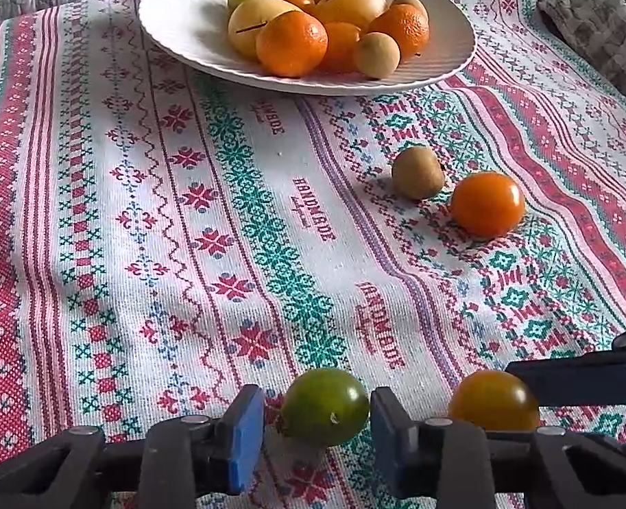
What's the z-distance of pixel x=579, y=413 from the camera in mm? Answer in a sentence.
Answer: Relative to the camera, pixel x=579, y=413 sits at a depth of 174 mm.
Can you see whether pixel x=467, y=115 or pixel x=587, y=345 is farther from the camera? Answer in a sentence.
Answer: For pixel x=467, y=115 versus pixel x=587, y=345, the deeper object is pixel x=467, y=115.
How far apart, point to point, are pixel x=385, y=405 and pixel x=182, y=252 in mm? Answer in a sentence.
Answer: distance from pixel x=385, y=405 to pixel x=182, y=252 is roughly 119 mm
Give me the range from the camera to pixel x=385, y=405. Use mm. Answer in a sentence.
Answer: The range from the camera to pixel x=385, y=405 is 125 mm.
How far from the camera would you say pixel x=182, y=252 is in mm? Answer in a sentence.
Answer: The distance between the lens and pixel x=182, y=252 is 211 mm.
Pixel x=304, y=199 is less than 400 mm from camera, true?
Answer: yes
i need the depth for pixel x=140, y=73
Use mm. Answer in a sentence.
Answer: Relative to the camera, pixel x=140, y=73 sits at a depth of 279 mm.
